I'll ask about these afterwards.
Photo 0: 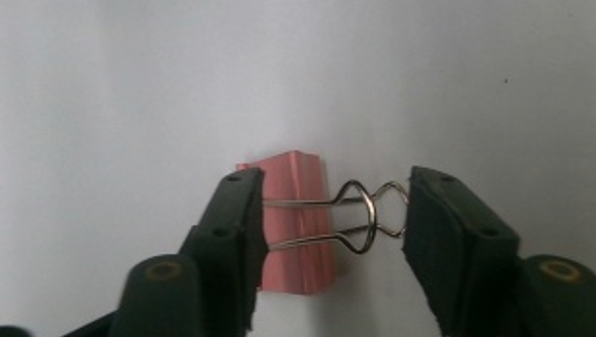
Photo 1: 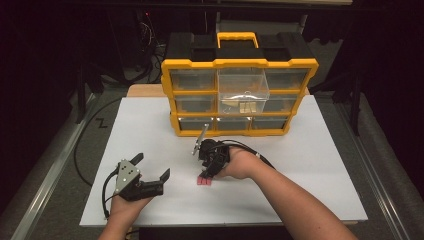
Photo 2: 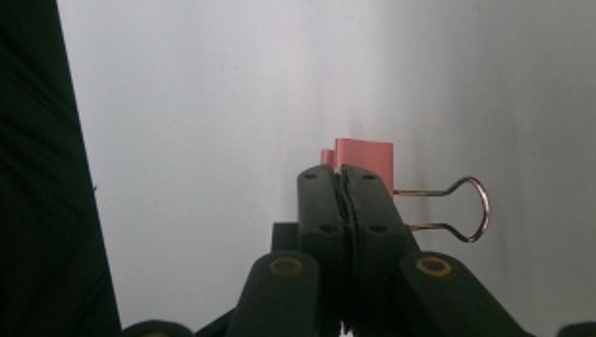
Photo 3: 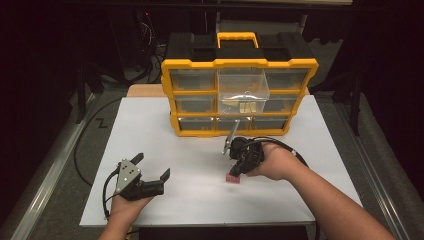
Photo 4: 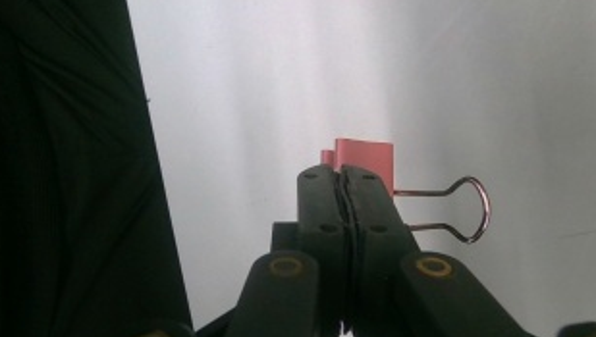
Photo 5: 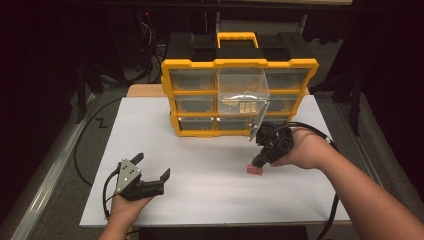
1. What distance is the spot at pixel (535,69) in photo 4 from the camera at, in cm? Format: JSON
{"value_cm": 22.4}
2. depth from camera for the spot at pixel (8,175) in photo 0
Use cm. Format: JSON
{"value_cm": 15.0}
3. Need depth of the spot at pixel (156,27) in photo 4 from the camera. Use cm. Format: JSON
{"value_cm": 25.5}
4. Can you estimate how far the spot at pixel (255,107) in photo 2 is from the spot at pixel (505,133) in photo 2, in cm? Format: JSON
{"value_cm": 10.4}
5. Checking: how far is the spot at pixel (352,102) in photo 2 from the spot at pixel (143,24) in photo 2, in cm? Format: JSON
{"value_cm": 9.9}
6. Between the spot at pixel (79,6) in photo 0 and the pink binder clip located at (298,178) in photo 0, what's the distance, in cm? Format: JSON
{"value_cm": 10.4}
